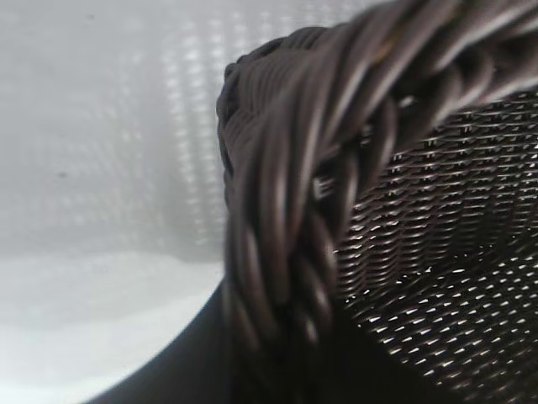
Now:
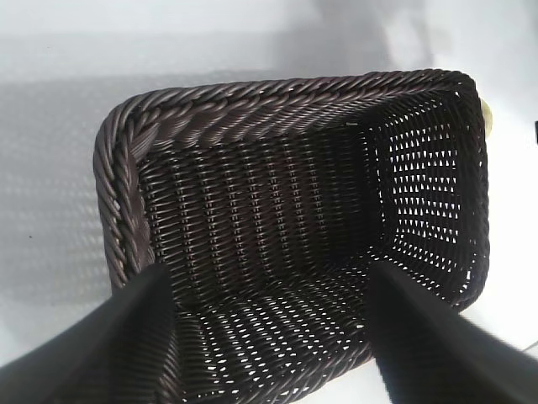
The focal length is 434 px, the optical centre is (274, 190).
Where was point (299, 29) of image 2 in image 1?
out of view
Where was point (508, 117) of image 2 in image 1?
out of view
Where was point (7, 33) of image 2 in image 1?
out of view
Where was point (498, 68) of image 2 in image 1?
out of view
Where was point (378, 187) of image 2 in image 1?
out of view
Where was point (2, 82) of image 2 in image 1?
out of view
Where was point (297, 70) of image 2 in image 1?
out of view
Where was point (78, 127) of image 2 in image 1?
out of view
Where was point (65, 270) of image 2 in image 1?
[117, 223]
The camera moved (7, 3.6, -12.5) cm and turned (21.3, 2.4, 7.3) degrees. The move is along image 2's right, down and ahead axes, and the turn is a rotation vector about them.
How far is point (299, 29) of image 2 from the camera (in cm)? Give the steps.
Match in image 1: out of view, so can't triangulate
Depth ≈ 36.8 cm
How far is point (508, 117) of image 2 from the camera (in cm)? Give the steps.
Match in image 1: out of view, so can't triangulate
Depth ≈ 51.3 cm
